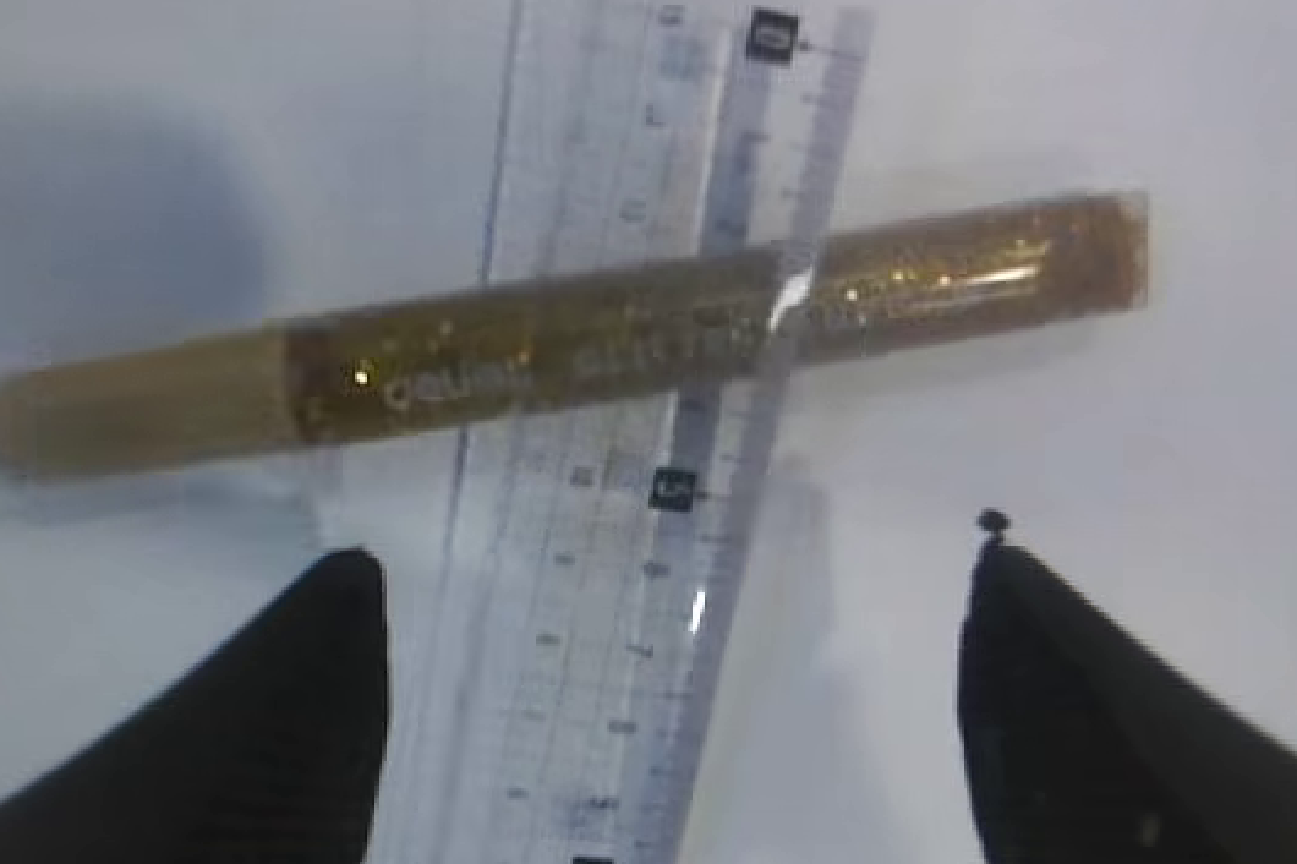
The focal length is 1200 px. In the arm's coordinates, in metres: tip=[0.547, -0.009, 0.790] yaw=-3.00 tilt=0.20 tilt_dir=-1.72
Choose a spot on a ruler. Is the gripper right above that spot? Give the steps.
Ruler: pixel (605, 698)
Spot straight below the gripper: (661, 538)
Error right in the image ~ -0.007 m
Error up in the image ~ -0.020 m
Image right, in the arm's axes = (cos(yaw), sin(yaw)) = (cos(-3.00), sin(-3.00)) = (-0.990, -0.141)
Image up, in the arm's axes = (-sin(yaw), cos(yaw)) = (0.141, -0.990)
Move = error right * image right + error up * image up = -0.007 * (-0.990, -0.141) + (-0.020) * (0.141, -0.990) = (0.004, 0.021) m
Target = tip + move = (0.547, -0.009) + (0.004, 0.021) = (0.551, 0.012) m
Length of the move = sqrt(0.004**2 + 0.021**2) = 0.021 m
Lined up (within 0.02 m)? 0.021 >= 0.02, so no
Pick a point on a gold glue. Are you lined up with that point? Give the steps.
Gold glue: pixel (581, 356)
Spot straight below the gripper: (661, 538)
Error right in the image ~ -0.010 m
Error up in the image ~ 0.025 m
Image right, in the arm's axes = (cos(yaw), sin(yaw)) = (cos(-3.00), sin(-3.00)) = (-0.990, -0.141)
Image up, in the arm's axes = (-sin(yaw), cos(yaw)) = (0.141, -0.990)
Move = error right * image right + error up * image up = -0.010 * (-0.990, -0.141) + 0.025 * (0.141, -0.990) = (0.013, -0.023) m
Target = tip + move = (0.547, -0.009) + (0.013, -0.023) = (0.560, -0.032) m
Length of the move = sqrt(0.013**2 + (-0.023)**2) = 0.026 m
Lined up (within 0.02 m)? 0.026 >= 0.02, so no
